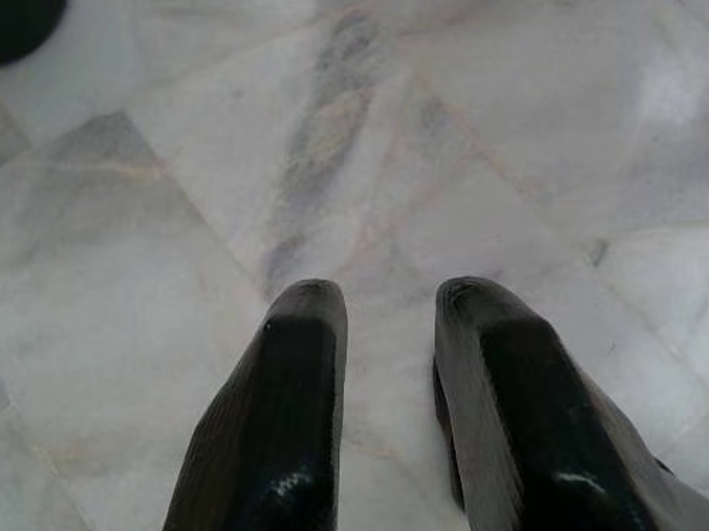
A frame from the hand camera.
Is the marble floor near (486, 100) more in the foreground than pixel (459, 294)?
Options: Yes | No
No

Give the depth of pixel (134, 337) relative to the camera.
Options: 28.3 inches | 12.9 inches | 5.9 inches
28.3 inches

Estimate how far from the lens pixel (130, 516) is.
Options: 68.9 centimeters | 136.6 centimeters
68.9 centimeters

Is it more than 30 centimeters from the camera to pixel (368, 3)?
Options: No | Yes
Yes

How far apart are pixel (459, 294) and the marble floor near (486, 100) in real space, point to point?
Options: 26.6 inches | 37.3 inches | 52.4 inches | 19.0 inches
26.6 inches

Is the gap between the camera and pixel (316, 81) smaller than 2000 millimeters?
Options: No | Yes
Yes

